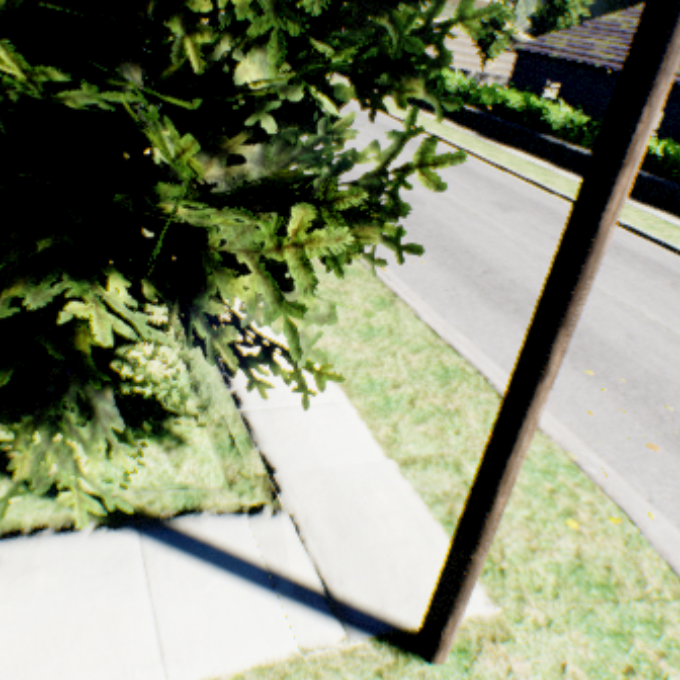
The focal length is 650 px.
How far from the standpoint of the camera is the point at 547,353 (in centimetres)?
344

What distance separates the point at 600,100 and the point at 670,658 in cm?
2368

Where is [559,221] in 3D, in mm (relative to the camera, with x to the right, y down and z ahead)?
(5200, -2926, 15723)

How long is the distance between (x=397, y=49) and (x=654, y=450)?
227 inches

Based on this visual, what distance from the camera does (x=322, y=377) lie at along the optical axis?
517cm

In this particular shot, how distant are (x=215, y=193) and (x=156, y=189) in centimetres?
108

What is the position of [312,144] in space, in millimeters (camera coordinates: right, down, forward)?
(-176, -1237, 3927)

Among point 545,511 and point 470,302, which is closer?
point 545,511

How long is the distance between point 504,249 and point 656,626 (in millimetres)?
8447

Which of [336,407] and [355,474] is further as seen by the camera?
[336,407]

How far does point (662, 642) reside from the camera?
17.0 ft

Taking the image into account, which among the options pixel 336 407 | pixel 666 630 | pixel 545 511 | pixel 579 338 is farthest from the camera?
pixel 579 338

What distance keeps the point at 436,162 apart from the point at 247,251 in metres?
1.22

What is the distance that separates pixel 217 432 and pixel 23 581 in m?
2.09

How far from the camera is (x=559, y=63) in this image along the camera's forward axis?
25.4m

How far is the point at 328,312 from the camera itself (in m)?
4.71

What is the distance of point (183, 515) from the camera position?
16.4 ft

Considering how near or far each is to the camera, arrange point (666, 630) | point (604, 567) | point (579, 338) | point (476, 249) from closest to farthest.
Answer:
point (666, 630), point (604, 567), point (579, 338), point (476, 249)

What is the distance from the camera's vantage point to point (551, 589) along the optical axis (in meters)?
5.33

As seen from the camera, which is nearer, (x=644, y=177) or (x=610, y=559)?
(x=610, y=559)

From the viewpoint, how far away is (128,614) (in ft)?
13.9

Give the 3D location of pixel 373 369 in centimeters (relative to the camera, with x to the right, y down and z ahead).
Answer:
(35, 27, 746)

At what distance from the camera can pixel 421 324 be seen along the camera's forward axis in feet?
28.7
